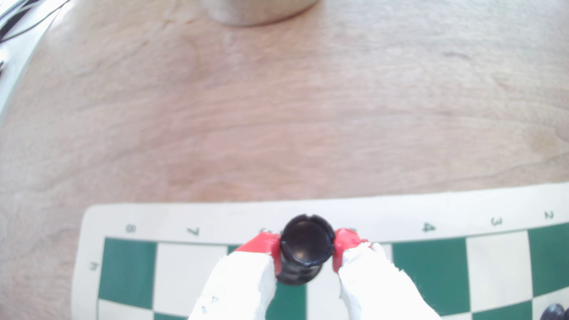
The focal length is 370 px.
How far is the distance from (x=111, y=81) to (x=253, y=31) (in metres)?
0.113

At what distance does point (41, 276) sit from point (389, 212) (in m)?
0.215

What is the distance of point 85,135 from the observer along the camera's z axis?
8.36 inches

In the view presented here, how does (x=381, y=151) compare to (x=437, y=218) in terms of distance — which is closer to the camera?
(x=437, y=218)

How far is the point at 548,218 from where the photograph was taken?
5.88 inches

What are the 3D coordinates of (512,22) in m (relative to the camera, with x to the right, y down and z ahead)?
(0.169, -0.116, 0.218)

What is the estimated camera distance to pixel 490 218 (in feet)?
0.512

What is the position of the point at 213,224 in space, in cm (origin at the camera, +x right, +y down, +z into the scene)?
(-4.1, 2.8, 17.2)

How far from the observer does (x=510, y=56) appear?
0.202 metres

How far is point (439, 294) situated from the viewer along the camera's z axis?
0.471 feet

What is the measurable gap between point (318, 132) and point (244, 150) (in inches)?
1.55

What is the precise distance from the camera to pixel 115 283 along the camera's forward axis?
0.530 feet

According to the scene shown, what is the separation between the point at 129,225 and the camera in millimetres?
177

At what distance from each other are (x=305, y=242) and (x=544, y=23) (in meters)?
0.278

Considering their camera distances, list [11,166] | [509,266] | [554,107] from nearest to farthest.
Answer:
[509,266], [554,107], [11,166]

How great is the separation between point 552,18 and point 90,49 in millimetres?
423

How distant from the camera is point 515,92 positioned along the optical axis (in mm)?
188

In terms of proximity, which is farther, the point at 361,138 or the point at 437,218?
the point at 361,138

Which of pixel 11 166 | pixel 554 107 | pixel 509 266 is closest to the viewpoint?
pixel 509 266

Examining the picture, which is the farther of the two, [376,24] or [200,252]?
[376,24]

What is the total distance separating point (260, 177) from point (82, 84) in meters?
0.181

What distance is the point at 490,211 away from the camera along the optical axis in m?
0.157

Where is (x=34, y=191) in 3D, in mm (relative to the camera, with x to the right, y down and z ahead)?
(-193, 18, 197)
